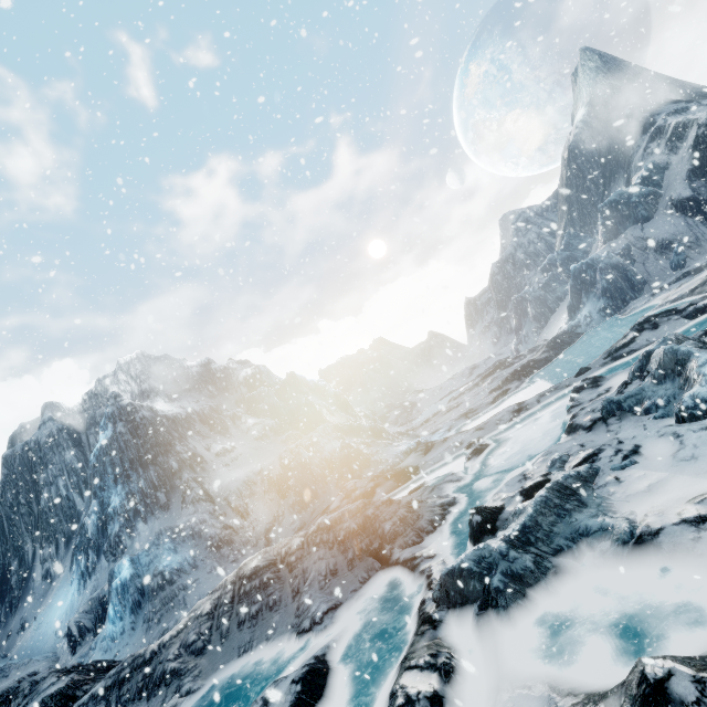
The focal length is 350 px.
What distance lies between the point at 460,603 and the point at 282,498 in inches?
837

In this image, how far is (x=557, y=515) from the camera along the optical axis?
6.39m

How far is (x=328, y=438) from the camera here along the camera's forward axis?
27547mm

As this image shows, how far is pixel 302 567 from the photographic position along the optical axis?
36.8 feet

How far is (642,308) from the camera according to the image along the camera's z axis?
2584 cm

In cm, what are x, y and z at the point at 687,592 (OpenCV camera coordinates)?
(396, 284, 419)

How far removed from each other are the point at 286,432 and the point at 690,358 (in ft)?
118

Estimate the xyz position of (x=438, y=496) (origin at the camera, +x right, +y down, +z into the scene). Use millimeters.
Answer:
(2818, 4771, 11789)

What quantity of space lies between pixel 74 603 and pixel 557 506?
35.9 meters

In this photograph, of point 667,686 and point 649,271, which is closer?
point 667,686

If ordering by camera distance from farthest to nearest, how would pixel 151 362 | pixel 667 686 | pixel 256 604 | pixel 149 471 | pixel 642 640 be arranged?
pixel 151 362, pixel 149 471, pixel 256 604, pixel 642 640, pixel 667 686

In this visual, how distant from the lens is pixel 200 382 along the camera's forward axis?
164 feet

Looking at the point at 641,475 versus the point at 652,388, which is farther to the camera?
the point at 652,388

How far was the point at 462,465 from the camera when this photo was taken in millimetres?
15500

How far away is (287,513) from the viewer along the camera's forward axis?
78.2 ft

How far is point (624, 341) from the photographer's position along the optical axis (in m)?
16.0

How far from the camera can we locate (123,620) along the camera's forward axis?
18.7 meters

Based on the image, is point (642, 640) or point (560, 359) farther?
point (560, 359)

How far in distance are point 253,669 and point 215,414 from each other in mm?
35851

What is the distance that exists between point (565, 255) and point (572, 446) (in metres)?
51.1

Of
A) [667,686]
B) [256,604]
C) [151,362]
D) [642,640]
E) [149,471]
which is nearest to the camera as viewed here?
[667,686]

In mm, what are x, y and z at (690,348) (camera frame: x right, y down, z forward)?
(7720, -114, 8086)

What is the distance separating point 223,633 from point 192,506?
16672 millimetres
